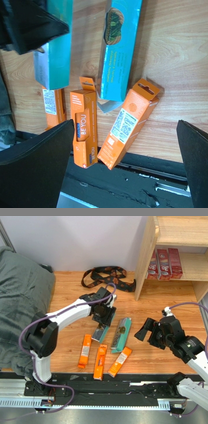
1. Give the distance from the end effector fingertips to the teal toothpaste box seen at (119, 48). Use millimetres. Format: JSON
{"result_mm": 149}
